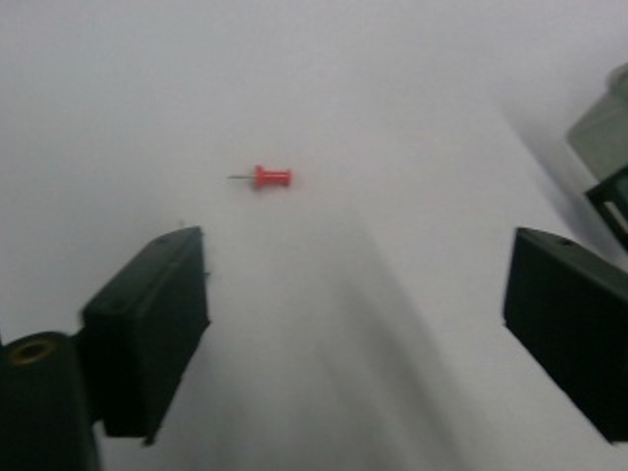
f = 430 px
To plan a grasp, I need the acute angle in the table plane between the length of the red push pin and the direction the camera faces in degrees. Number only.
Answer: 82
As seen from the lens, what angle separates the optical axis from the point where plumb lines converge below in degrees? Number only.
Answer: 18
